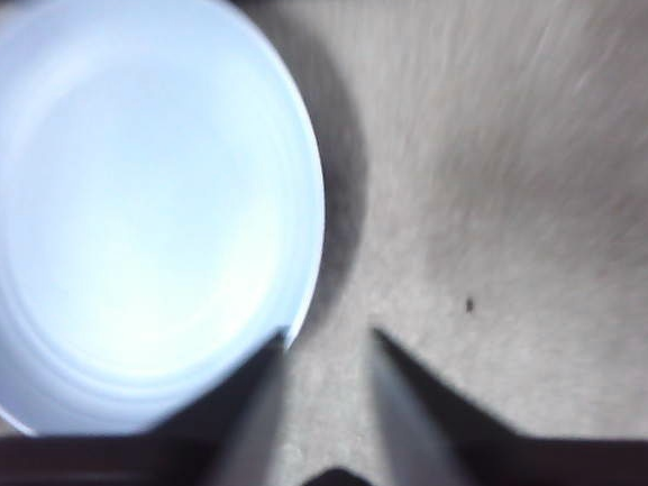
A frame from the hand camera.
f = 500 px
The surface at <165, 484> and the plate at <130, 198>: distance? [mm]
Approx. 197 mm
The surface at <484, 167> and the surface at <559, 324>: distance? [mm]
Approx. 62 mm
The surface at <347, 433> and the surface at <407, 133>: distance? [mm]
Approx. 121 mm
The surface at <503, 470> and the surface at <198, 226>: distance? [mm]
Approx. 186 mm
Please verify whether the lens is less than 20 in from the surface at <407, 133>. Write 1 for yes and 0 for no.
1
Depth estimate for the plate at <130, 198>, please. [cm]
Approx. 23.2 cm
